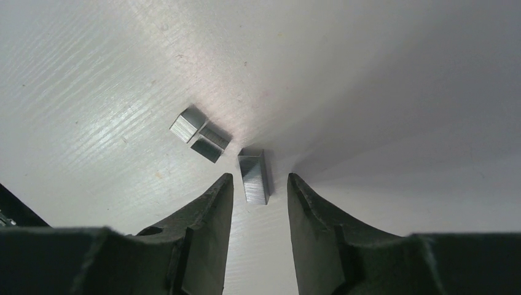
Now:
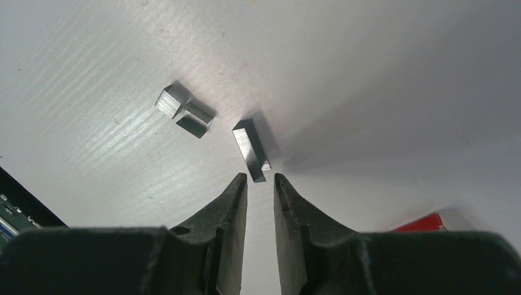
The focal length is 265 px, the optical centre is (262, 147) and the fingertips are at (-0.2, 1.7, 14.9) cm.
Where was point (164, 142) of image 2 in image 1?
[176, 164]
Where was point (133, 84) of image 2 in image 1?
[147, 105]
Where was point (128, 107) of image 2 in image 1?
[140, 127]
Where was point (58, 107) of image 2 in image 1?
[63, 123]
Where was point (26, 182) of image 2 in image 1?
[23, 196]
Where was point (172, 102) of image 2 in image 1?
[188, 127]
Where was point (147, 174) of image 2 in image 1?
[154, 193]
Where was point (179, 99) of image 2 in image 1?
[195, 124]
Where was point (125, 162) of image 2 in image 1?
[131, 180]
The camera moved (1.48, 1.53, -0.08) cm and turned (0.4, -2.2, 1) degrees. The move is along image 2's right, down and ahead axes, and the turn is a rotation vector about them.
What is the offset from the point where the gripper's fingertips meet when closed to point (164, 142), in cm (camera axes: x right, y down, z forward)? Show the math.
Match in image 1: (176, 164)
Lens distortion: small
Without the rotation = (176, 164) rotated by (-0.4, 2.2, -1) degrees = (187, 167)
Parallax in y = 167 - 142 = 25 px
Pixels from centre = 167 - 147 = 20 px
Depth = (focal length * move down - pixels from centre * move ahead) / parallax = (265 * 1.53 - 20 * (-0.08)) / 25 = (405.45 - (-1.6)) / 25 = 407.05 / 25 = 16.3 cm
Right of the camera = (x - centre x) * depth / focal length = (164 - 262) * 16.3 / 265 = -6.0 cm
Down from the camera = (y - centre y) * depth / focal length = (142 - 147) * 16.3 / 265 = -0.3 cm
From the fingertips = (right, down, depth) - fingertips = (-6.0, -0.3, 16.3) - (-0.2, 1.7, 14.9) = (-5.8, -2.0, 1.4) cm
Would closing now pinch that exact spot? no
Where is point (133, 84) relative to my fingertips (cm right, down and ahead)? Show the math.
Match in image 1: (147, 105)
Lens distortion: small
Without the rotation = (147, 105) rotated by (-0.4, 2.2, -1) degrees = (158, 109)
Parallax in x = 158 - 133 = 25 px
Pixels from centre = 158 - 262 = -104 px
Depth = (focal length * move right - pixels from centre * move ahead) / parallax = (265 * 1.48 - (-104) * (-0.08)) / 25 = (392.2 - 8.32) / 25 = 383.88 / 25 = 15.4 cm
Right of the camera = (x - centre x) * depth / focal length = (133 - 262) * 15.4 / 265 = -7.5 cm
Down from the camera = (y - centre y) * depth / focal length = (84 - 147) * 15.4 / 265 = -3.7 cm
From the fingertips = (right, down, depth) - fingertips = (-7.5, -3.7, 15.4) - (-0.2, 1.7, 14.9) = (-7.3, -5.4, 0.5) cm
Would closing now pinch that exact spot? no
